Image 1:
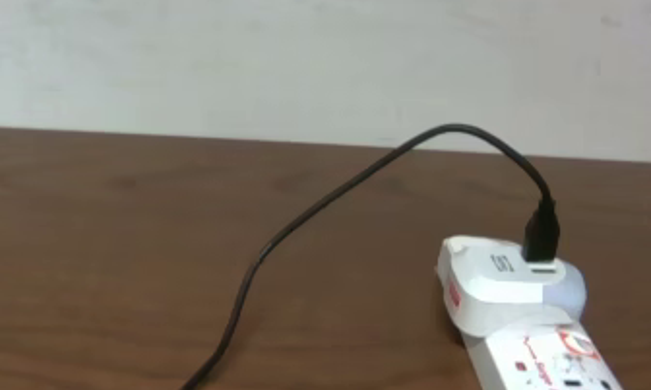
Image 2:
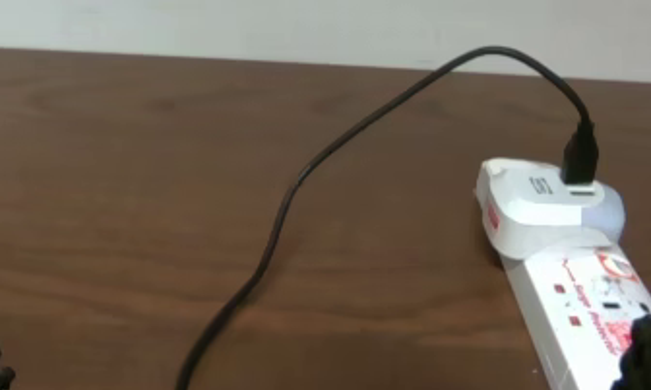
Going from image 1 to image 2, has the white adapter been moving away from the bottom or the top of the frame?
The bottom
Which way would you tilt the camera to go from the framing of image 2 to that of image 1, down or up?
Up
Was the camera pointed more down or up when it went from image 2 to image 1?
Up
